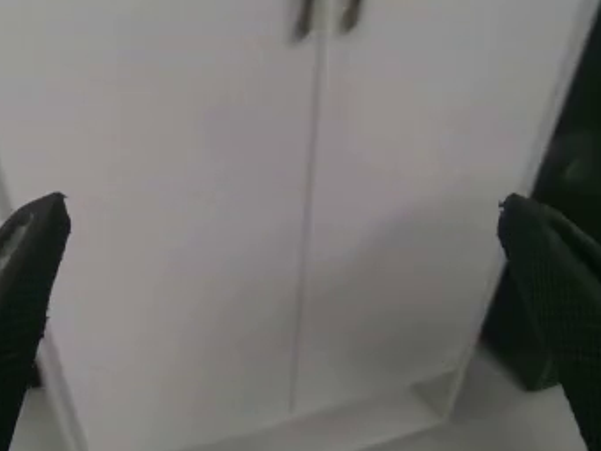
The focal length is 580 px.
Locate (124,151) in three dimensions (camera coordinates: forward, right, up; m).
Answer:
(0.328, -0.103, 0.043)

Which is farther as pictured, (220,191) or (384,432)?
(384,432)

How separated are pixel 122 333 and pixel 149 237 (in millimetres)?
85

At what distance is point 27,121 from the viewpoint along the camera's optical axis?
0.969 feet

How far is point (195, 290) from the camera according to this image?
1.351ft

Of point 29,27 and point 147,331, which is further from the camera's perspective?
point 147,331

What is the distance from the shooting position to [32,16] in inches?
10.62

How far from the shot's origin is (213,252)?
39.8 cm

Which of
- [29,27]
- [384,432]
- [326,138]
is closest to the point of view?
[29,27]

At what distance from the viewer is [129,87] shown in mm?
309

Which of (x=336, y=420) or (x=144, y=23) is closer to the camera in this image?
(x=144, y=23)

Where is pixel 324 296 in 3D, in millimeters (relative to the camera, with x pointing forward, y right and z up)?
(475, 18, -58)

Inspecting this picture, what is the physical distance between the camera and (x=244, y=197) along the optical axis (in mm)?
382

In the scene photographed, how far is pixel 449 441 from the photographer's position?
671 millimetres

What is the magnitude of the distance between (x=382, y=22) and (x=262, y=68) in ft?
0.256

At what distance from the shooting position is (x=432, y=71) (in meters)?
0.389

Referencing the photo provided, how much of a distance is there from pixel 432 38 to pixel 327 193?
4.76 inches

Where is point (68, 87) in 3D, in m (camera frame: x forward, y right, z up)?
(0.295, -0.124, 0.073)

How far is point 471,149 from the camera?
1.471 ft

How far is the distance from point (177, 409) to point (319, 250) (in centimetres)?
18.7

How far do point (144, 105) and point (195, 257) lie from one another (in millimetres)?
118

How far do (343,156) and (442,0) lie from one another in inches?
4.43

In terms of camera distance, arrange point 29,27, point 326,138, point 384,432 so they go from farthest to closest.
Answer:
point 384,432
point 326,138
point 29,27
